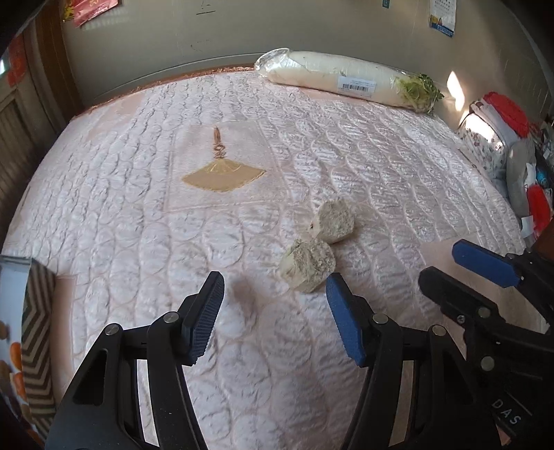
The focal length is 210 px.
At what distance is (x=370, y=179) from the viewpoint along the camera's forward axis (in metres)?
0.19

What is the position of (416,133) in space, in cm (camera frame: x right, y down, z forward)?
(21.2, -13.8, 24.3)

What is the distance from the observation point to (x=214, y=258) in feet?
0.47

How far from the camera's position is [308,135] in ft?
0.73

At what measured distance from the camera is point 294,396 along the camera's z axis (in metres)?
0.09

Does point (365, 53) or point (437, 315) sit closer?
point (437, 315)

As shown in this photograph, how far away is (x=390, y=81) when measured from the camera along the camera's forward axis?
24.0 centimetres

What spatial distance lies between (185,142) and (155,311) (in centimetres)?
18.0

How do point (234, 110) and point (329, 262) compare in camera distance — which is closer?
point (329, 262)

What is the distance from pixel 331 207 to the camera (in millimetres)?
142

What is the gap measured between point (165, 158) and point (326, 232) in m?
0.18

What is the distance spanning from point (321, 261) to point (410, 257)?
8.3 centimetres

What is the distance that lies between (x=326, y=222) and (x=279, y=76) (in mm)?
275

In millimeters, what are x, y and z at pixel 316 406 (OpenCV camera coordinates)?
(25, 106, 90)

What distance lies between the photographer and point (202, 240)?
149 mm

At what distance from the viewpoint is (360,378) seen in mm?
99

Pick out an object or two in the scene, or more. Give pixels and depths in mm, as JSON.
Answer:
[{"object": "quilt", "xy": [145, 215], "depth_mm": 158}]
